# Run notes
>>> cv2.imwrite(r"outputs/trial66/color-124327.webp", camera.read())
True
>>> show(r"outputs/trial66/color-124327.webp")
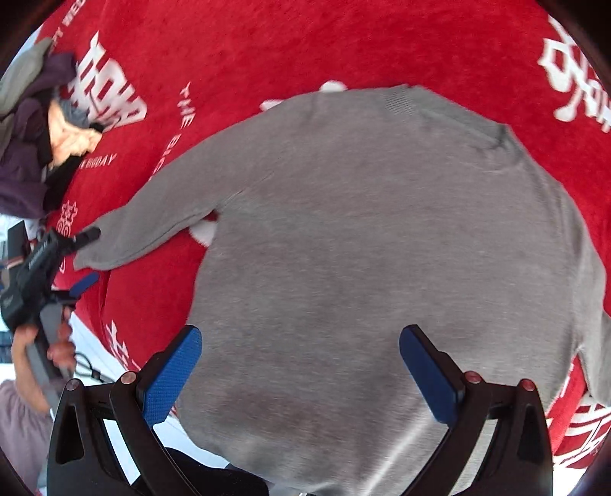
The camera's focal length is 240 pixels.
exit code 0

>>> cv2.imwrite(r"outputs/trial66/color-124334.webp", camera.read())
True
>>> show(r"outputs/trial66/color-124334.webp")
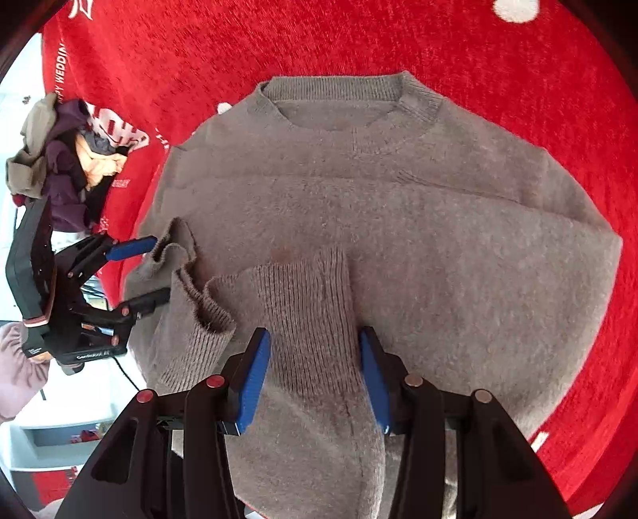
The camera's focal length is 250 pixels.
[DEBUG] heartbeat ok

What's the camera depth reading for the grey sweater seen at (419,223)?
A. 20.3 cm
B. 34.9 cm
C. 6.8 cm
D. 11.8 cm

D. 11.8 cm

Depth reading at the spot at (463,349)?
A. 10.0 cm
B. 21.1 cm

A. 10.0 cm

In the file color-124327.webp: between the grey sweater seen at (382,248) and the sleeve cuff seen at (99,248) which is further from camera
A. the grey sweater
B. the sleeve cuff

B. the sleeve cuff

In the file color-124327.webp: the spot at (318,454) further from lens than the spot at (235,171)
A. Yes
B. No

B. No

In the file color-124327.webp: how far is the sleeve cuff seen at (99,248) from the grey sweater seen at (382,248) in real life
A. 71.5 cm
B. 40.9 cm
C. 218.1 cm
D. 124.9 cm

B. 40.9 cm

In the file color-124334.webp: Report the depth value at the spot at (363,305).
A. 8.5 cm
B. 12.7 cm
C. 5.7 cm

B. 12.7 cm

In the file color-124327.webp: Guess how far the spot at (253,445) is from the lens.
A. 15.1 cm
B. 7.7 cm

A. 15.1 cm

